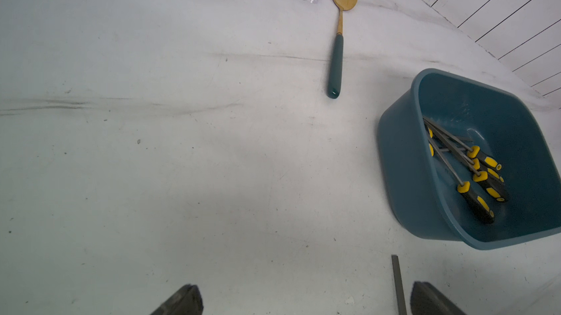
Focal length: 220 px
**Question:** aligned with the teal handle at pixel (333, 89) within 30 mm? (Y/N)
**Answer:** N

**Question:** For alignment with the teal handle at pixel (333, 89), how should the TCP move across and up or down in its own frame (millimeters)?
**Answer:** 37 mm to the right, 49 mm up

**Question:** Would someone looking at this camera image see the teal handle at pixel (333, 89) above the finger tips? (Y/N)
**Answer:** Y

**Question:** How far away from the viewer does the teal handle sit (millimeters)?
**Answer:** about 237 mm

